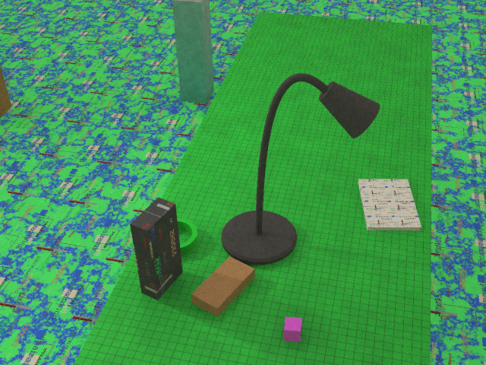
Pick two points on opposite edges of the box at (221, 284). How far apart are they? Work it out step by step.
Real span: about 6.7 cm
Opposite edges: (211, 274), (236, 297)
Apparent span = sqrt((236 - 211)^2 + (297 - 274)^2) = 34 px
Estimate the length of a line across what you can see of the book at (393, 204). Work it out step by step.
Real span: about 11.7 cm
Opposite edges: (362, 204), (414, 204)
Apparent span = 414 - 362 = 52 px
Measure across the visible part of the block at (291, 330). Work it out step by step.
Real span: about 4.2 cm
Opposite edges: (291, 340), (293, 317)
Apparent span = sqrt((293 - 291)^2 + (340 - 317)^2) = 23 px
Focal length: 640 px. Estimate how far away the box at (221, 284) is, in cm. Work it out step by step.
Distance from the camera = focal length * real span / apparent span = 640 * 6.7 / 34 = 126.1 cm
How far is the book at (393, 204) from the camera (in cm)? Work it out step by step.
Distance from the camera = focal length * real span / apparent span = 640 * 11.7 / 52 = 144.0 cm
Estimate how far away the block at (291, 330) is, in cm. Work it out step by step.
Distance from the camera = focal length * real span / apparent span = 640 * 4.2 / 23 = 116.9 cm
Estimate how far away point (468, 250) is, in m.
2.605
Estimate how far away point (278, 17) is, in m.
2.272
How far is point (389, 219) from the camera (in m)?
1.393
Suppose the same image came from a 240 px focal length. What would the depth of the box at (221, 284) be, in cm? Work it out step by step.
Distance from the camera = focal length * real span / apparent span = 240 * 6.7 / 34 = 47.3 cm
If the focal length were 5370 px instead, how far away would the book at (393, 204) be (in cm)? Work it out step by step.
Distance from the camera = focal length * real span / apparent span = 5370 * 11.7 / 52 = 1208.2 cm
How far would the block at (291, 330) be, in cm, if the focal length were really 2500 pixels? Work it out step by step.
Distance from the camera = focal length * real span / apparent span = 2500 * 4.2 / 23 = 456.5 cm
